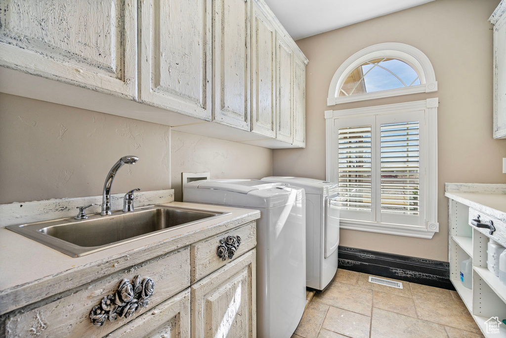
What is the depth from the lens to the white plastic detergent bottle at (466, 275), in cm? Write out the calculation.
Edges: (469, 257), (468, 288)
Real size across the line of sight ≈ 26.2 cm
Apparent size = √((469 − 468)² + (288 − 257)²) = 31 px
Focal length ≈ 230 px
Distance from the camera = focal length × real size / apparent size = 230 × 26.2 / 31 = 194.4 cm
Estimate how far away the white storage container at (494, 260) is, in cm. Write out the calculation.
Edges: (490, 239), (497, 276)
Real size across the line of sight ≈ 23.2 cm
Apparent size = √((497 − 490)² + (276 − 239)²) = 38 px
Distance from the camera = focal length × real size / apparent size = 230 × 23.2 / 38 = 140.4 cm
